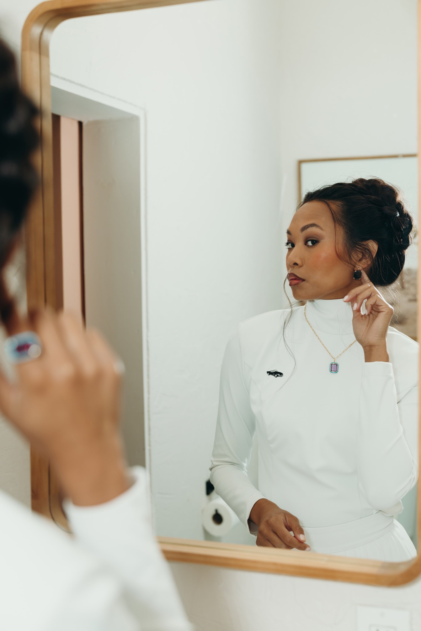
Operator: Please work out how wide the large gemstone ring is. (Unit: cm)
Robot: 2.5 cm
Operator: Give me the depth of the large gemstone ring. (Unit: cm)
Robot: 51.2 cm
